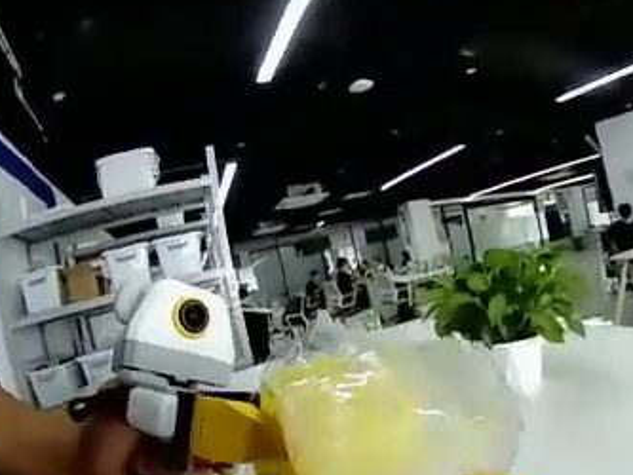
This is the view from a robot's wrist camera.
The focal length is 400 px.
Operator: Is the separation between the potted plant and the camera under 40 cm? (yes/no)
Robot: no
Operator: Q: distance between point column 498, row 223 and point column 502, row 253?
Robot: 500 cm
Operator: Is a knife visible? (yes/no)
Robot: no
